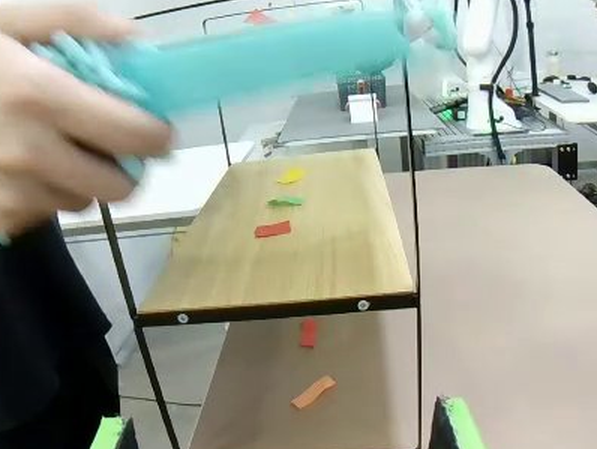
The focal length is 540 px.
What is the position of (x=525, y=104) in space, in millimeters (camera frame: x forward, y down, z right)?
(2379, -569, 1072)

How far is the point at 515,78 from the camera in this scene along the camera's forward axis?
2756 millimetres

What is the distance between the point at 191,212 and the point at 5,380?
60.5cm

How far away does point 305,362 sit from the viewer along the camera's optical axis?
22.21 inches

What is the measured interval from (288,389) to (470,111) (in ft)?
5.848

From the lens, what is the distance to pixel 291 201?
0.544m

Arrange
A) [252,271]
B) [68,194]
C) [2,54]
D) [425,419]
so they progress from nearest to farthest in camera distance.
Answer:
[2,54] → [68,194] → [252,271] → [425,419]

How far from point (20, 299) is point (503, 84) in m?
2.659

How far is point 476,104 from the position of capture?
2.028m

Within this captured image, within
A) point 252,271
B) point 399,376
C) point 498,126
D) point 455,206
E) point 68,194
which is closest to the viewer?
point 68,194

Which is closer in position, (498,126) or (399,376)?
(399,376)

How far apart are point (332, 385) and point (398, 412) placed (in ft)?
0.255

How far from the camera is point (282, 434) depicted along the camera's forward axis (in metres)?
0.464

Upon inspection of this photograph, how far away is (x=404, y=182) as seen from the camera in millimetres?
1085

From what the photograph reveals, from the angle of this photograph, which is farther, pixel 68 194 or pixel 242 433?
pixel 242 433

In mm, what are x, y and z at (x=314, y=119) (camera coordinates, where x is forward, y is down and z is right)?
(2315, -451, 72)

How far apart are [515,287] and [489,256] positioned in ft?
0.314

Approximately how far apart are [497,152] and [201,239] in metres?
1.736

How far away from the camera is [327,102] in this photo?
2.584 metres

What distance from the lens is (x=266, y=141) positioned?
8.107 feet

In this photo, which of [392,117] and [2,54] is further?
[392,117]

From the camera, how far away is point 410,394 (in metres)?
0.498

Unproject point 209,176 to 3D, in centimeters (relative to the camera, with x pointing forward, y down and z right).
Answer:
(130.1, -11.7, -21.4)
